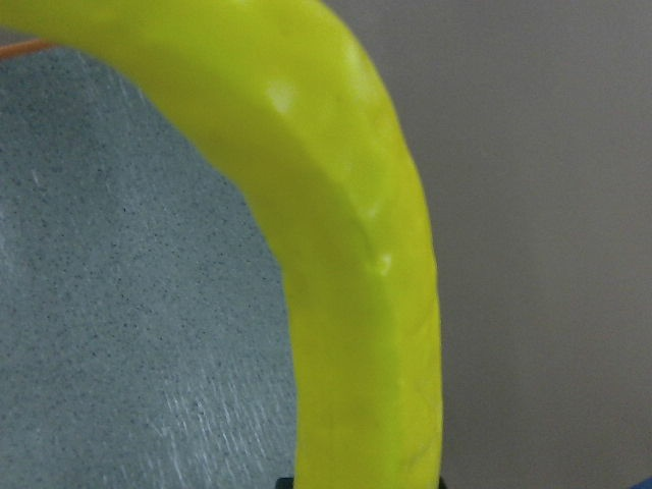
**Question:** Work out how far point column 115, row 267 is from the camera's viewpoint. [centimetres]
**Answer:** About 21.7 cm.

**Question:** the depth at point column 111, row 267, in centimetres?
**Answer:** About 21.6 cm.

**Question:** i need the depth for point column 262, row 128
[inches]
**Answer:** About 3.7 in.

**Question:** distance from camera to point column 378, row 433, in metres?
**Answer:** About 0.115 m.

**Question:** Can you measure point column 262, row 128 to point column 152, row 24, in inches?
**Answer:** About 1.0 in.

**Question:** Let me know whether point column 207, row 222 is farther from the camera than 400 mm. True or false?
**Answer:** False.

